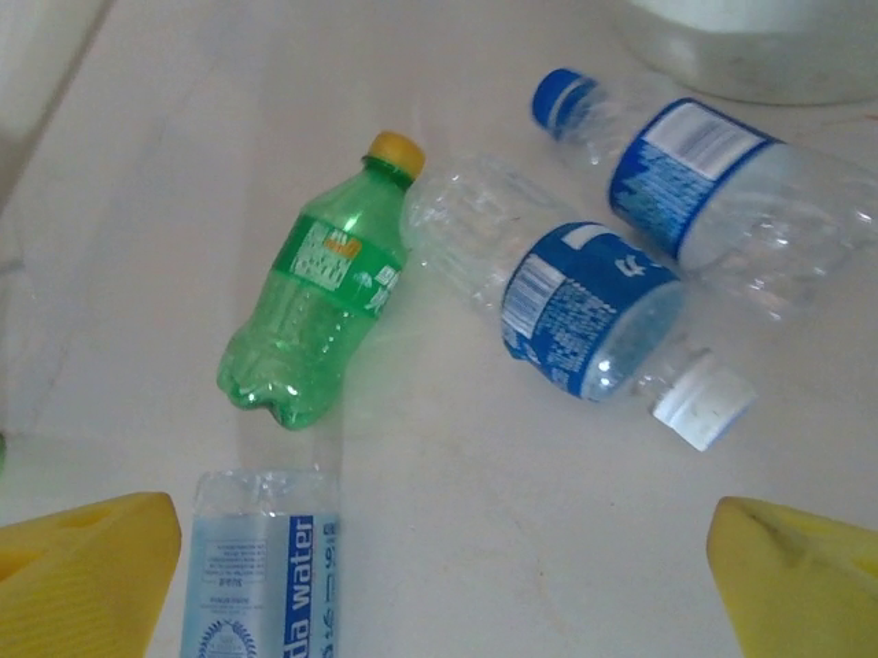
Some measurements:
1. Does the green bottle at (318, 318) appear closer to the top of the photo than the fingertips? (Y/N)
Y.
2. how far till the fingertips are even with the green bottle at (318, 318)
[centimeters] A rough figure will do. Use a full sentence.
The along-axis distance from the fingertips to the green bottle at (318, 318) works out to 17 centimeters.
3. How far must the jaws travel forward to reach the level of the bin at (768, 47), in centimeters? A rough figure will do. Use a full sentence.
Depth-wise, along the approach, the bin at (768, 47) lies in front of the fingers by 17 centimeters.
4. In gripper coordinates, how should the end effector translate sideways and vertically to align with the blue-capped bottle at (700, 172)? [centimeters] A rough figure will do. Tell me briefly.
Move 9 centimeters to the right and 4 centimeters up.
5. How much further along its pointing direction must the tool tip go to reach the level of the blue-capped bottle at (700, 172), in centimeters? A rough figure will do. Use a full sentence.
Projected onto the approach axis, the distance from the fingertips to the blue-capped bottle at (700, 172) comes to 13 centimeters.
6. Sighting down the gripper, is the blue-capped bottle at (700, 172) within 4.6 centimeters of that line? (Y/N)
N
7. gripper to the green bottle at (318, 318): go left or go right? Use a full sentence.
In this image, the green bottle at (318, 318) sits on the gripper's left.
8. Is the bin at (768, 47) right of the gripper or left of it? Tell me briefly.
The bin at (768, 47) is positioned to the gripper's right.
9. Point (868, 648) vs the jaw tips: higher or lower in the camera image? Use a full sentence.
In the camera image, point (868, 648) appears lower than the jaw tips.
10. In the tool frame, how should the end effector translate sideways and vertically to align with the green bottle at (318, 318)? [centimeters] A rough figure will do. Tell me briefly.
Shift 6 centimeters to the left and 4 centimeters down.
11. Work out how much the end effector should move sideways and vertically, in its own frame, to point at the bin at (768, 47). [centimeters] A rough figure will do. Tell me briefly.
Move 13 centimeters to the right and 8 centimeters up.
